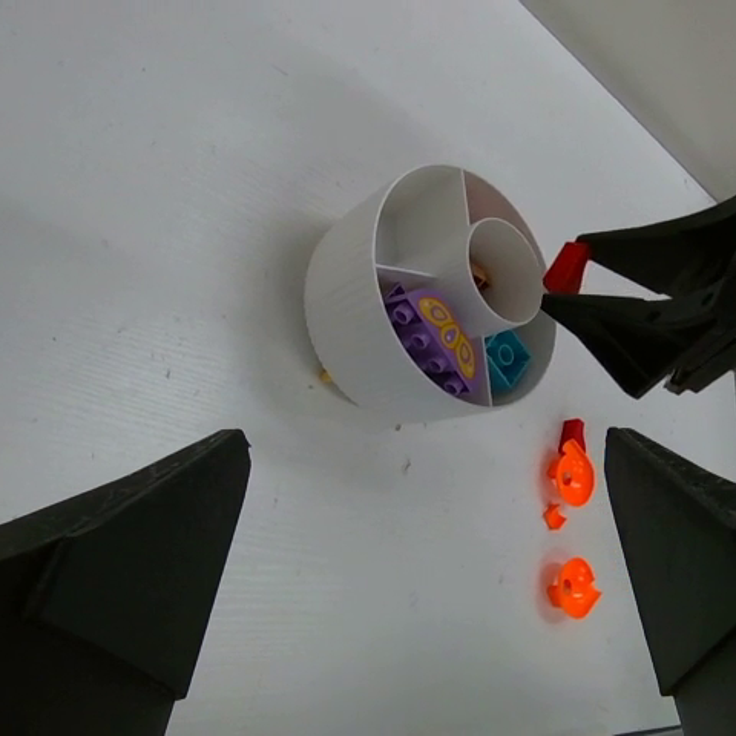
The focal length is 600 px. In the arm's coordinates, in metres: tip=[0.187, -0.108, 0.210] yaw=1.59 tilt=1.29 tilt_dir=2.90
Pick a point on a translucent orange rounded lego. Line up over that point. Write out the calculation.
Translucent orange rounded lego: at (572, 594)
Where the gripper would land: (160, 500)
Offset right in the image: about 0.315 m
Offset up in the image: about -0.055 m
Image right, in the arm's axes = (cos(yaw), sin(yaw)) = (cos(1.59), sin(1.59)) = (-0.019, 1.000)
Image up, in the arm's axes = (-sin(yaw), cos(yaw)) = (-1.000, -0.019)
Move = offset right * image right + offset up * image up = 0.315 * (-0.019, 1.000) + (-0.055) * (-1.000, -0.019) = (0.049, 0.316) m
Goal = tip + move = (0.187, -0.108) + (0.049, 0.316) = (0.236, 0.208) m
Distance to move = sqrt(0.049^2 + 0.316^2) = 0.320 m
Already lined up (within 0.02 m)? 0.320 >= 0.02, so no
